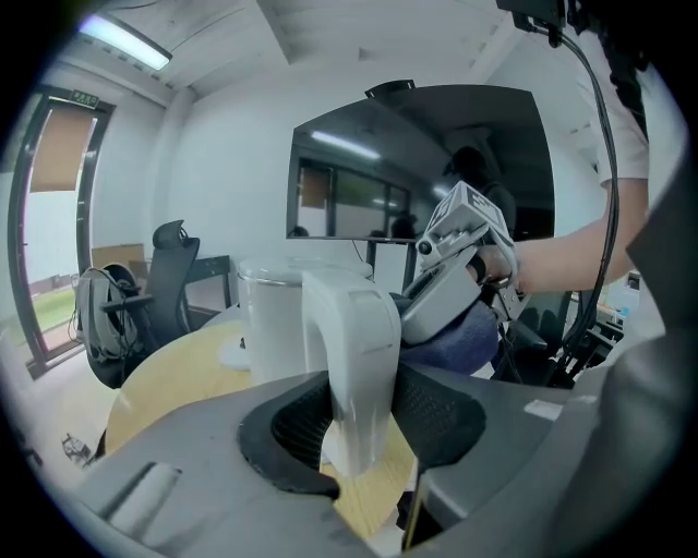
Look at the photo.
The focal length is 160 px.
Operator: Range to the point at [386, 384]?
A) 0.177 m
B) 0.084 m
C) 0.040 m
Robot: B
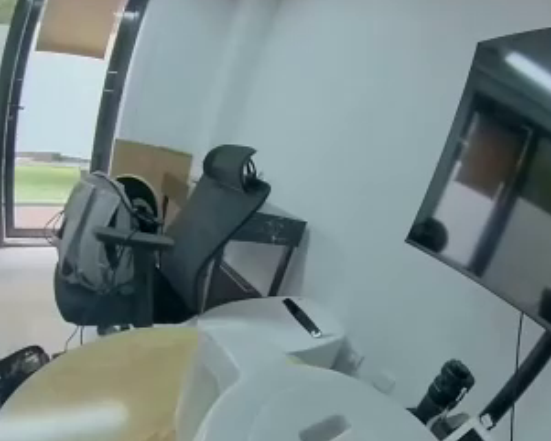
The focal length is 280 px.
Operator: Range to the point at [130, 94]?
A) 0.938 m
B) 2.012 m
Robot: B
